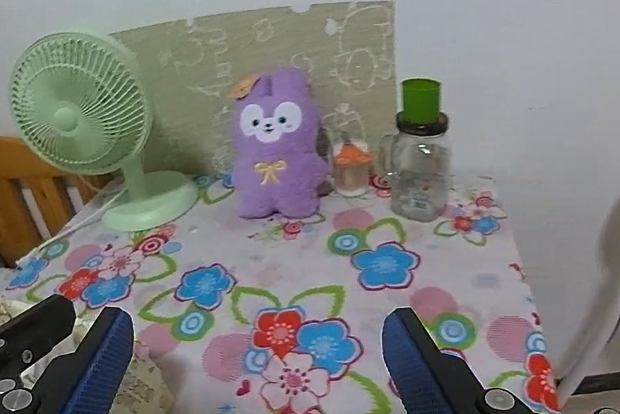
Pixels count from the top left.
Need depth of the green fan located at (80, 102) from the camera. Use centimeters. The depth is 49.7 cm.
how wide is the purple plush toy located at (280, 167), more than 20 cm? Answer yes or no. No
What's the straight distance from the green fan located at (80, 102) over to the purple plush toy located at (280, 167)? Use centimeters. Just about 28.7 cm.
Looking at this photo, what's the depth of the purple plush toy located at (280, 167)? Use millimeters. Its depth is about 589 mm.
